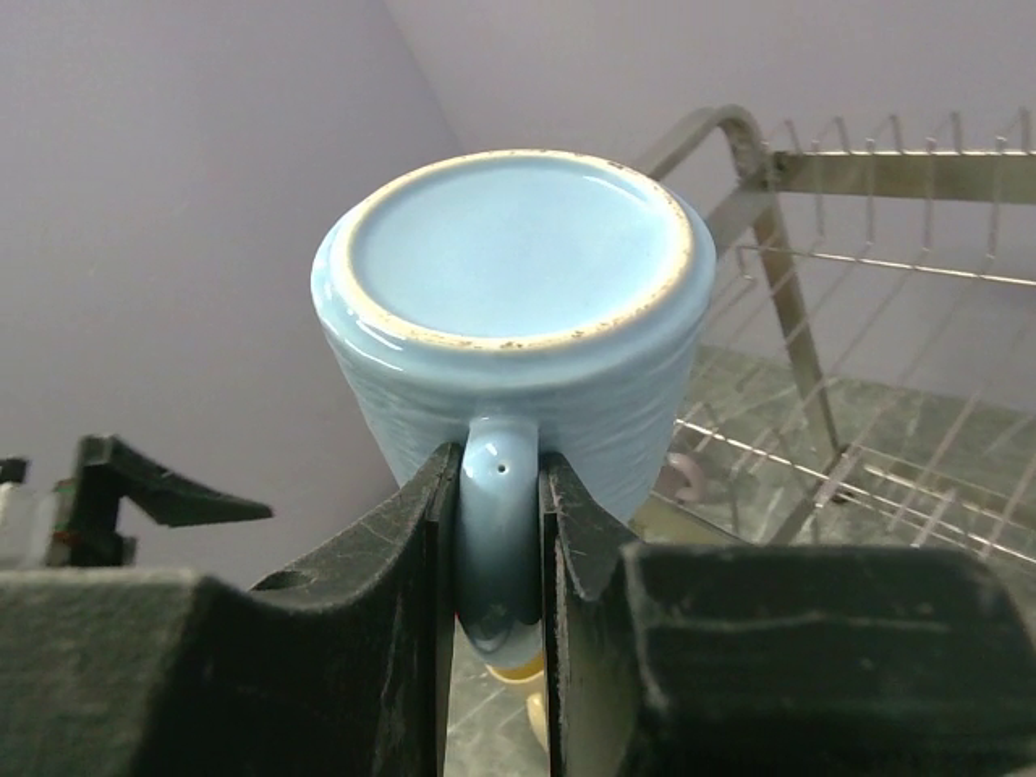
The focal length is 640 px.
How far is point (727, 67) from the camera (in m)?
0.54
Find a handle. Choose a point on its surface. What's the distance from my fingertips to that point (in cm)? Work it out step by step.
Where the fingertips would meet: pixel (516, 456), depth ~ 14.9 cm
Handle: pixel (497, 599), depth ~ 12.2 cm
Forward = object depth - fingertip depth = 12.2 - 14.9 = -2.7 cm
Right of the fingertips ~ -0.3 cm
Down from the fingertips ~ 2.5 cm
Total distance = sqrt(forward**2 + right**2 + down**2) = sqrt((-2.7)**2 + (-0.3)**2 + 2.5**2) = 3.7 cm
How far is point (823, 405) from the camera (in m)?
0.56
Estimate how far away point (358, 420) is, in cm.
87.7
